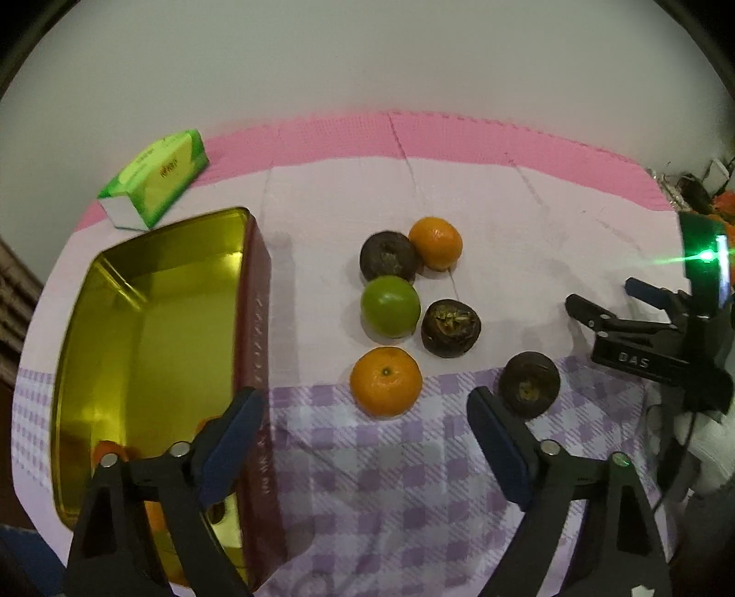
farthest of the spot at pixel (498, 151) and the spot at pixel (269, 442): spot at pixel (498, 151)
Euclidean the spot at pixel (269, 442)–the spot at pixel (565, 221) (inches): 13
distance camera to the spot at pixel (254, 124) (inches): 14
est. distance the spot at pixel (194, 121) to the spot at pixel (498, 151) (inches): 18
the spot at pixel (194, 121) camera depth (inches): 12
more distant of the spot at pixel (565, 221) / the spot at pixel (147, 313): spot at pixel (565, 221)
